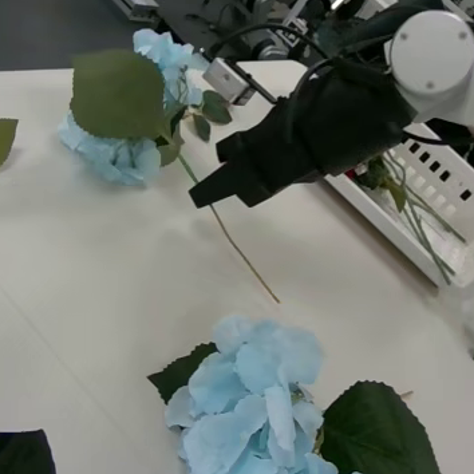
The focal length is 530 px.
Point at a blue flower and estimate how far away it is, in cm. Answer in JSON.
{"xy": [115, 161], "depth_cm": 50.3}
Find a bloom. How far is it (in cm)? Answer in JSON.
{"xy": [247, 443], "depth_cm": 32.9}
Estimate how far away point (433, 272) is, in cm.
74.1
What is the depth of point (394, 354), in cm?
59.1
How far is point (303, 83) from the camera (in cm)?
44.6
